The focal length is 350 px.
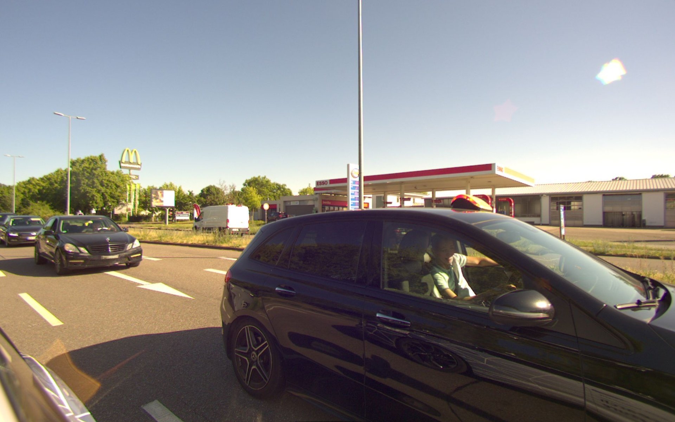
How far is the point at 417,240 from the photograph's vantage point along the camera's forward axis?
10.1ft

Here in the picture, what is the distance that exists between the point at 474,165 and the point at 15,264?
3302cm

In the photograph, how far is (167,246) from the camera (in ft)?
55.2

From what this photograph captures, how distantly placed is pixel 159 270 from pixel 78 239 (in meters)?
2.14

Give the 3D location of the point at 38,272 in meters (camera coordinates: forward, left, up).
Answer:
(9.44, 7.91, -1.63)

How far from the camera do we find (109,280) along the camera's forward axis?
26.5 ft

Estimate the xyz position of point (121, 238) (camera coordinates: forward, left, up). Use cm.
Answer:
(977, 586, -78)

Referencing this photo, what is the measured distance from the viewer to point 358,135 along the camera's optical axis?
11332mm

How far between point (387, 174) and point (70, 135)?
31.2 m

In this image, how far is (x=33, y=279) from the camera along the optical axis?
8.29 meters

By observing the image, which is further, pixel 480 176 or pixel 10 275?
pixel 480 176

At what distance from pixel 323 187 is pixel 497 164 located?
21548mm

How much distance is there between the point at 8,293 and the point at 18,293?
0.18 m

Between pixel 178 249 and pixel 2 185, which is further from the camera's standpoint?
pixel 2 185

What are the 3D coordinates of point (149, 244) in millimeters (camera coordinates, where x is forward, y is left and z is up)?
(18051, 9400, -1735)

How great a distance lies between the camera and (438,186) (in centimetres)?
4505

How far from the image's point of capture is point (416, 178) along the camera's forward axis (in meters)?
37.6

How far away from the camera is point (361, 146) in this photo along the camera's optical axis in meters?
11.3

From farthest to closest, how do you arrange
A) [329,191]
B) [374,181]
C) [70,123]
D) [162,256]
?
[329,191], [374,181], [70,123], [162,256]

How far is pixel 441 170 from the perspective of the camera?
35672 millimetres

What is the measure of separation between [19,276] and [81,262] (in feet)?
4.74

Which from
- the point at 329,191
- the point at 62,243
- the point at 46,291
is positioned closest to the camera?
the point at 46,291

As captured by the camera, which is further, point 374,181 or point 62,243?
point 374,181
